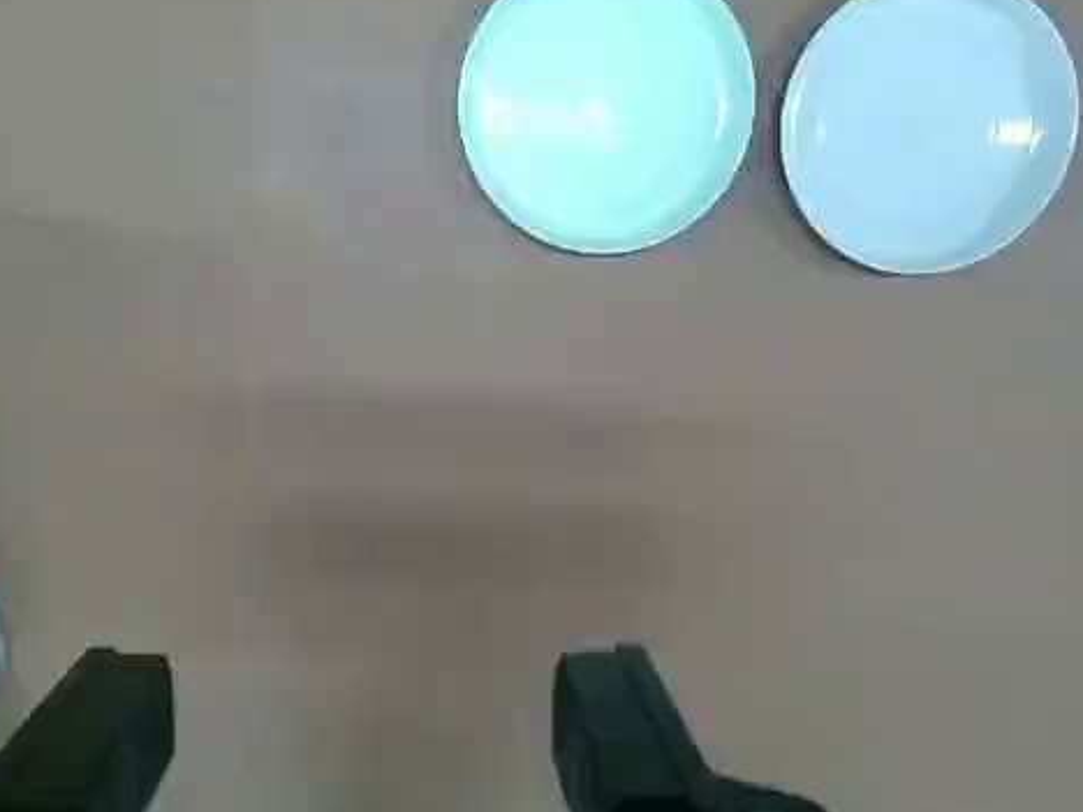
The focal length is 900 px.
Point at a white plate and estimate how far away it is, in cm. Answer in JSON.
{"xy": [931, 102], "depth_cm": 57.0}
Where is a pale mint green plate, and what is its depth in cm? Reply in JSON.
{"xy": [607, 75], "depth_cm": 56.9}
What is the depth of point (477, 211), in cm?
58.4
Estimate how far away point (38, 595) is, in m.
0.63
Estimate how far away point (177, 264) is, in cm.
59.1
